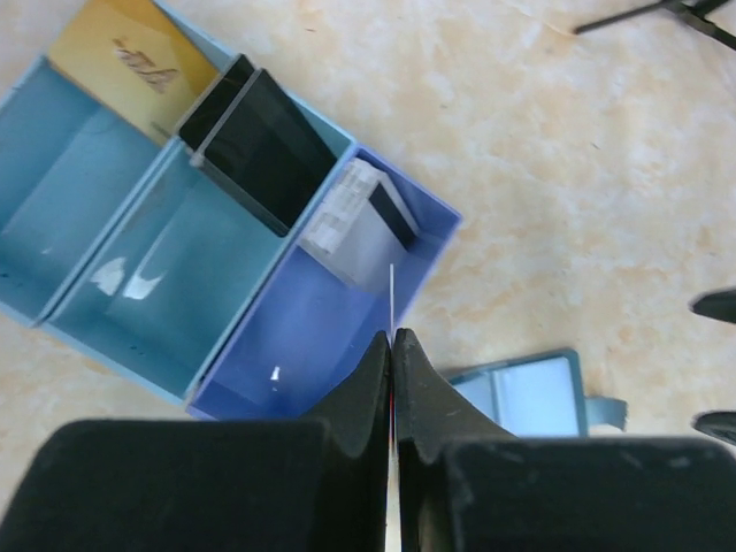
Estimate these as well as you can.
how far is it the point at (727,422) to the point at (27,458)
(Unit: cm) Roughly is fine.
around 37 cm
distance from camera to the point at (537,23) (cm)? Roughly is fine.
around 38 cm
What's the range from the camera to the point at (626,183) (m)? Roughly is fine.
around 0.39 m
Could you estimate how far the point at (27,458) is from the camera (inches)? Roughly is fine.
around 12 in
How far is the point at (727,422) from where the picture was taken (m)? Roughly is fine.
around 0.17 m
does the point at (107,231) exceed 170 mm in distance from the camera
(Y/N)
Y
